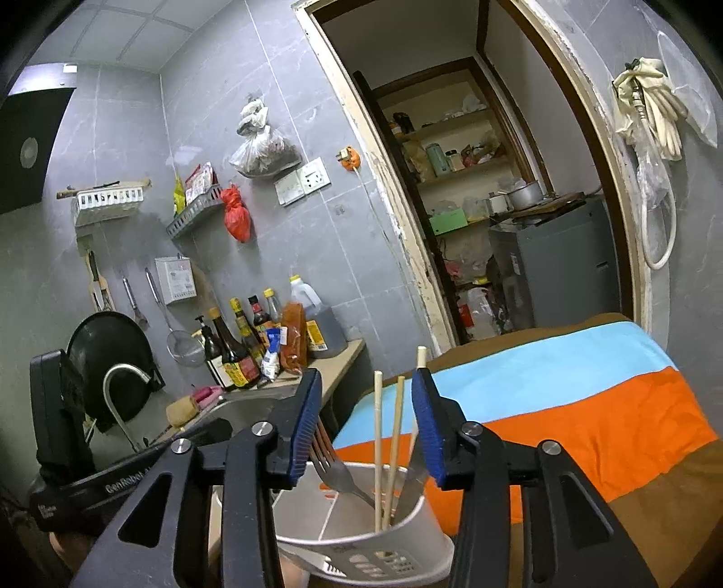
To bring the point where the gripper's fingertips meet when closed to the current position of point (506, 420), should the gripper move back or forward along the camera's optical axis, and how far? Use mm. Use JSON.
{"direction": "forward", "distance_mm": 164}

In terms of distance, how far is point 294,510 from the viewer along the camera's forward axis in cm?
18.9

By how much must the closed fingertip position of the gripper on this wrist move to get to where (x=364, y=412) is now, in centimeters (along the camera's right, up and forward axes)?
(-0.1, -14.5, 31.6)

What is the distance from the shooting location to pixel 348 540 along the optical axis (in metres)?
0.12

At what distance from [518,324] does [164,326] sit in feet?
5.33

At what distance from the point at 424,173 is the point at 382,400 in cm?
174.7

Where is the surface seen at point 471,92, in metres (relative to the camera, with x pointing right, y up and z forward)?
(0.791, 1.579, 1.503)

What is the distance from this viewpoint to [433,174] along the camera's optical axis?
1.77m

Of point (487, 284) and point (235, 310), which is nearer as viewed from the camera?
point (235, 310)

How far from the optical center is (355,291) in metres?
0.80

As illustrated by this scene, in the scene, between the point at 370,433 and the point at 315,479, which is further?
the point at 370,433

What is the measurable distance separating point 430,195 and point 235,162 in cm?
152.8

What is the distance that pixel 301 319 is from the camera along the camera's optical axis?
2.463 feet

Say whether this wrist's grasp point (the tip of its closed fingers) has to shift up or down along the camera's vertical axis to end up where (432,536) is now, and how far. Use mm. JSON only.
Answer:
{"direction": "down", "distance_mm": 119}

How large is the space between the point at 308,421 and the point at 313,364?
2.339 ft

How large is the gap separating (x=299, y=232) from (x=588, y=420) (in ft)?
2.65

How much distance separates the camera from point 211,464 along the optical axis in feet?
0.20

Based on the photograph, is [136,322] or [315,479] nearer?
[315,479]

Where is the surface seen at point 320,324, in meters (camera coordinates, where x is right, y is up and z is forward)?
(-0.121, -0.052, 0.758)

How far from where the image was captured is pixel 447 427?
7.8 cm

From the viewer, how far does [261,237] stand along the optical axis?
833 mm

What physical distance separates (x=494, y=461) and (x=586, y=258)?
122.3 centimetres

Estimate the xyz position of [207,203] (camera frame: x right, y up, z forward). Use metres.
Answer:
(-0.502, 0.322, 0.740)

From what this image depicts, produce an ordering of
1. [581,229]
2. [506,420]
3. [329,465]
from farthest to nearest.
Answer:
[581,229]
[506,420]
[329,465]

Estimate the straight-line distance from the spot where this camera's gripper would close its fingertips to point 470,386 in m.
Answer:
0.31

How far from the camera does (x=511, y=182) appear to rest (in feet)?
5.53

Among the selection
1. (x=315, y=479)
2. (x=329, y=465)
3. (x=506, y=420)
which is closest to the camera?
(x=329, y=465)
